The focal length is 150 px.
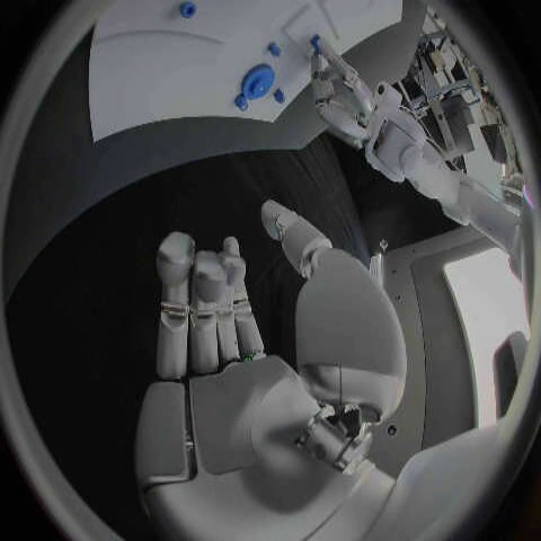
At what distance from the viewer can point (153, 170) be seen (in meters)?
0.223

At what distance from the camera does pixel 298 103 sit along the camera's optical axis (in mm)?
315

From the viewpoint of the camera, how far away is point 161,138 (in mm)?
175

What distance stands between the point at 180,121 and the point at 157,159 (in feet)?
0.254

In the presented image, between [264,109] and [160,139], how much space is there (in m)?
0.230

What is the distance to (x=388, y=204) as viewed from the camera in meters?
2.530

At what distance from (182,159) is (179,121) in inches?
4.07

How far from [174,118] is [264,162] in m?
0.908

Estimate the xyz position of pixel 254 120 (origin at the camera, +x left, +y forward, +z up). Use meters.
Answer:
(0.028, 0.300, 0.291)

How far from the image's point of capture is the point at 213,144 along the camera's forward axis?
0.979ft

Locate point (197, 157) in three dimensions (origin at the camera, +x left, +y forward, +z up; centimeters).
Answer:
(15.5, 29.2, 20.7)

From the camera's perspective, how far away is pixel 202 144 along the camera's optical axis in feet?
0.888

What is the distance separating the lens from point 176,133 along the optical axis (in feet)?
0.628

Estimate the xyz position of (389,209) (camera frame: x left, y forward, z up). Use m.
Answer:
(-2.699, 2.568, 1.064)

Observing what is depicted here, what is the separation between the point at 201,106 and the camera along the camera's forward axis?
174 mm

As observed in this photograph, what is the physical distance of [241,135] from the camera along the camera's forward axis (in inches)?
13.23
